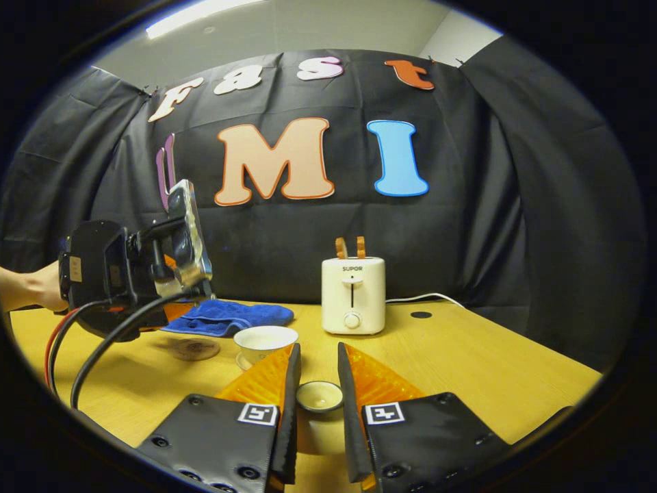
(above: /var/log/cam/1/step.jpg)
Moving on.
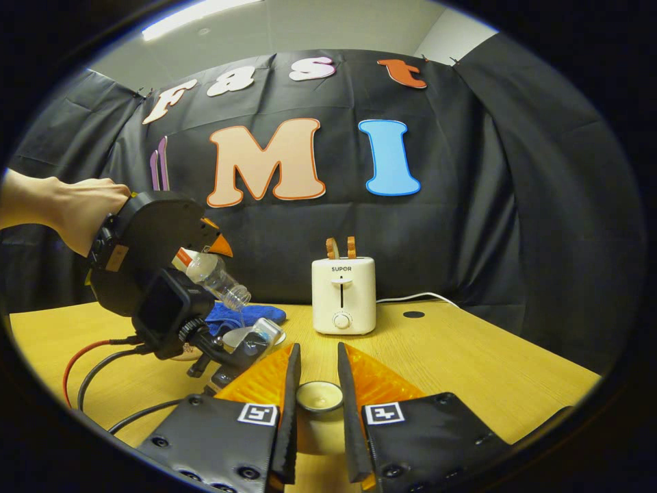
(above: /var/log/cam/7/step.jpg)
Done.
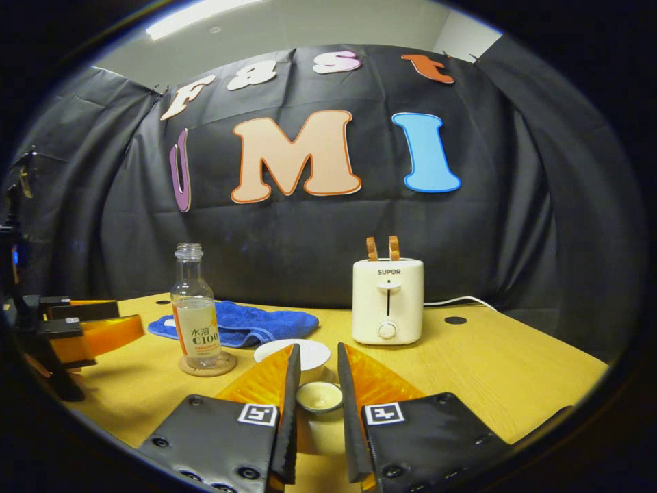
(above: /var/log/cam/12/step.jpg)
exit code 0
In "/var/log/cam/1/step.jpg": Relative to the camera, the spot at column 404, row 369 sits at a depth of 25.1 cm.
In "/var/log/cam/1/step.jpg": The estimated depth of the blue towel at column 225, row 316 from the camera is 39.4 cm.
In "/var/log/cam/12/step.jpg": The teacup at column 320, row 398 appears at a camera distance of 8.4 cm.
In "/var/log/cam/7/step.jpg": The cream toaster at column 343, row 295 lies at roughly 39.9 cm from the camera.
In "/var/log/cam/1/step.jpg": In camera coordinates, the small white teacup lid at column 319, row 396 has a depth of 8.8 cm.
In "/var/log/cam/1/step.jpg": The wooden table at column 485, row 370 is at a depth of 19.5 cm.
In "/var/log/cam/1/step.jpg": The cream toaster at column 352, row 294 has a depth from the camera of 39.9 cm.
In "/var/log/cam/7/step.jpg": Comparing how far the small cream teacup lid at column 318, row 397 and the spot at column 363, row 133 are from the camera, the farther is the spot at column 363, row 133.
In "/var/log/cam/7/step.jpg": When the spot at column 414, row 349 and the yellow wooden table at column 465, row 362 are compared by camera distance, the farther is the spot at column 414, row 349.
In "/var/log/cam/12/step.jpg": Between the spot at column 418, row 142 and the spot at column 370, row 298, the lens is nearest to the spot at column 370, row 298.
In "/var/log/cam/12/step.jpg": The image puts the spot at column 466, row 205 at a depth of 51.3 cm.
